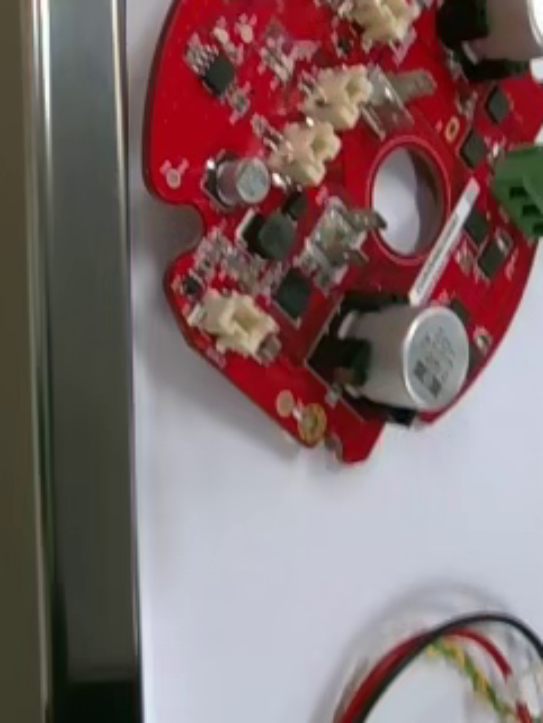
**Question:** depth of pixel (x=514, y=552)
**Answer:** 0.180 m.

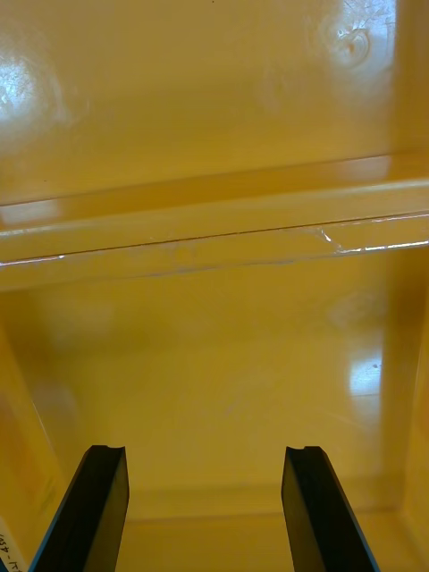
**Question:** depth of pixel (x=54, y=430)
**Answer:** 0.293 m.

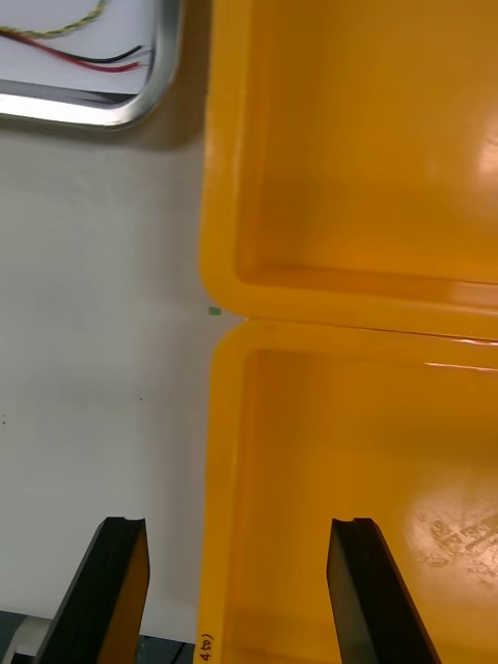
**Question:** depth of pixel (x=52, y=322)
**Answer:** 0.274 m.

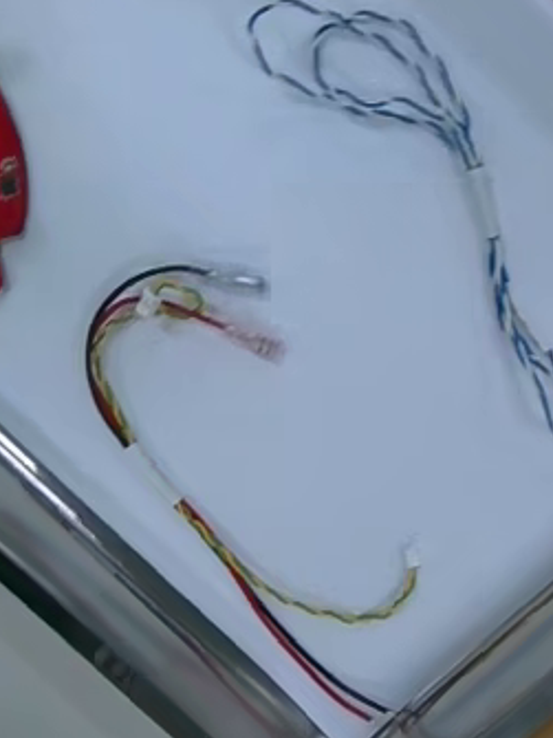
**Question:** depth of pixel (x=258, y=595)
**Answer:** 0.289 m.

